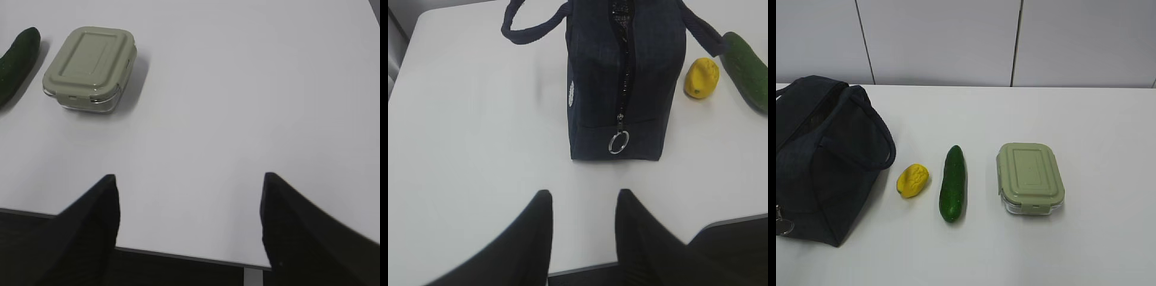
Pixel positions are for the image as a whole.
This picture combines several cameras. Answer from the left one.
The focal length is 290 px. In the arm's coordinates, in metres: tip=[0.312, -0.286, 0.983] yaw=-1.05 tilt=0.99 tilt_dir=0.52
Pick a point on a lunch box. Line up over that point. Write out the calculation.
Lunch box: pixel (90, 60)
Spot straight below the gripper: (186, 269)
Gap right in the image ≈ -0.127 m
Gap up in the image ≈ 0.254 m
Image right, in the arm's axes = (cos(yaw), sin(yaw)) = (cos(-1.05), sin(-1.05)) = (0.498, -0.867)
Image up, in the arm's axes = (-sin(yaw), cos(yaw)) = (0.867, 0.498)
Move = gap right × image right + gap up × image up = -0.127 × (0.498, -0.867) + 0.254 × (0.867, 0.498) = (0.157, 0.237) m
Goal = tip + move = (0.312, -0.286) + (0.157, 0.237) = (0.469, -0.049) m
Length of the move = √(0.157² + 0.237²) = 0.284 m
Lined up already (within 0.02 m)? 0.284 ≥ 0.02, so no
